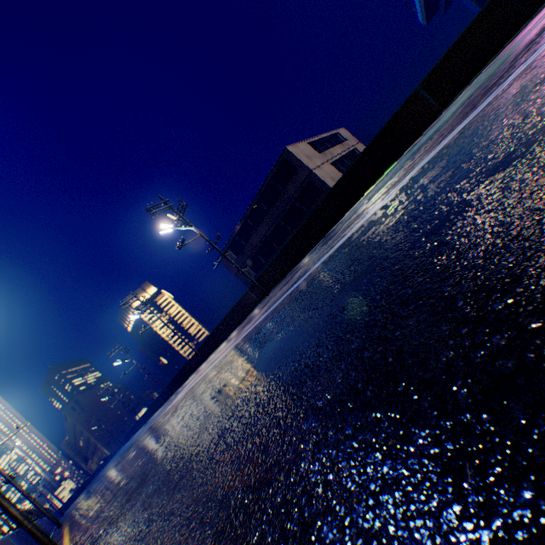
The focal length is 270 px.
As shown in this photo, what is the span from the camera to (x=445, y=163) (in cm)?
301

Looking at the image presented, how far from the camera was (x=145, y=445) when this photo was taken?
870 cm

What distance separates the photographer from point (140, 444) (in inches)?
432

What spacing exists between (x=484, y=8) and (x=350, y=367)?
12554 millimetres

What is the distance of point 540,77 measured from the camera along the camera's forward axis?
2.45m

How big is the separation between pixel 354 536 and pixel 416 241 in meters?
1.71

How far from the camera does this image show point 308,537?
0.78 meters

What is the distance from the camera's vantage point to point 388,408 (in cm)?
91

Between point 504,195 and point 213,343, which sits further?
point 213,343

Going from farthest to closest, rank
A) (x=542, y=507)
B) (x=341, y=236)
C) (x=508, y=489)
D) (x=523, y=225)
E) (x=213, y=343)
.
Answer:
(x=213, y=343), (x=341, y=236), (x=523, y=225), (x=508, y=489), (x=542, y=507)

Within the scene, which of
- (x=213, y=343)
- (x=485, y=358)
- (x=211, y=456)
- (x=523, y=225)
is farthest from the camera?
(x=213, y=343)

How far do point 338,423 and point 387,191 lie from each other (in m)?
5.61

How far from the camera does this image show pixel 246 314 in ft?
67.2

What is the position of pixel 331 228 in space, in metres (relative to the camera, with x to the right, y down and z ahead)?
(3.02, -2.24, 13.89)

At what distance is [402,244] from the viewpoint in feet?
6.95

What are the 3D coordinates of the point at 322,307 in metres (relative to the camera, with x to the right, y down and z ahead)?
(0.50, 0.36, 2.76)

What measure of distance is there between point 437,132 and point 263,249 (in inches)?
978

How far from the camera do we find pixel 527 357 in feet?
2.13

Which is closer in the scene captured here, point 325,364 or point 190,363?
point 325,364

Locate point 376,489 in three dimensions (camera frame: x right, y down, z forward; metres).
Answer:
(0.27, 0.57, 0.72)

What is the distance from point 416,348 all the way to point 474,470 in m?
0.49

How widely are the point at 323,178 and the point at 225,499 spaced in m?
24.5

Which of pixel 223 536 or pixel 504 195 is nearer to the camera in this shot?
pixel 223 536
